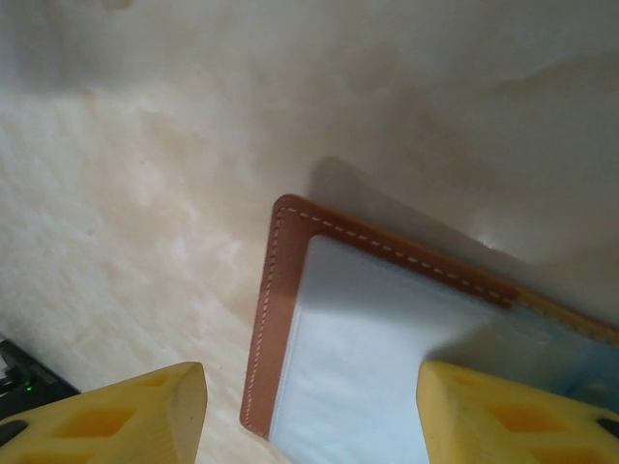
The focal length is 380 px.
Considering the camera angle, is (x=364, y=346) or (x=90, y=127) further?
(x=90, y=127)

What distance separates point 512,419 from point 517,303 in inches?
0.90

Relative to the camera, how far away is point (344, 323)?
0.103 meters

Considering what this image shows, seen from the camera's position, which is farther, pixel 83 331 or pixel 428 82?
pixel 83 331

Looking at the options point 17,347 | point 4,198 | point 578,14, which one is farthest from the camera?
point 17,347

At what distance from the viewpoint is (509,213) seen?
0.253 ft

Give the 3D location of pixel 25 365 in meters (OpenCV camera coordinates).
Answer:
(-0.284, 0.130, 0.376)

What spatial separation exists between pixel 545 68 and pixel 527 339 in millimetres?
53

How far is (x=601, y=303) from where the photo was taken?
0.075 meters

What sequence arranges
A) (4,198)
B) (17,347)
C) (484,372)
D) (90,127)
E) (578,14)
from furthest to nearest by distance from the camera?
(17,347), (4,198), (90,127), (484,372), (578,14)

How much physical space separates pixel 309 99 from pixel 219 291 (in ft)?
0.278

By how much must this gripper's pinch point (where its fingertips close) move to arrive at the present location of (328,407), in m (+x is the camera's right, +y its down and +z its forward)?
(0.005, 0.020, 0.029)

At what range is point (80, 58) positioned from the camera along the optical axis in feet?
0.438

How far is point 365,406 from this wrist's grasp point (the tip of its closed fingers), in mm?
29

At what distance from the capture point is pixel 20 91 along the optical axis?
0.167 meters

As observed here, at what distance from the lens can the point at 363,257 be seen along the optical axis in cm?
9.3

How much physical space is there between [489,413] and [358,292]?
0.132 ft

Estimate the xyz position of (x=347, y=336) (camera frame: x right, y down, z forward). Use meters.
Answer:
(0.010, 0.028, 0.105)

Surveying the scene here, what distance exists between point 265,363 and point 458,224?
0.085 m

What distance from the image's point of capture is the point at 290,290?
11.1 centimetres

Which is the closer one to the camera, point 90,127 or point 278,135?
point 278,135

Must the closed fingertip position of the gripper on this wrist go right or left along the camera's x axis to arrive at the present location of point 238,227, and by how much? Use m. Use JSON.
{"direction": "left", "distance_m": 0.024}

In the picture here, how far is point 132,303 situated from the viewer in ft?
0.638

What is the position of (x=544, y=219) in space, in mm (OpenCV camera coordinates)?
(46, -3, 74)

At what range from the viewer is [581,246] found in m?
0.072

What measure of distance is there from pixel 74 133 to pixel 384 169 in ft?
0.448

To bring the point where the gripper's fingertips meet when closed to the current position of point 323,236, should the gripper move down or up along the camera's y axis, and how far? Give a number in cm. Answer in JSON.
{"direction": "up", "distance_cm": 3.5}
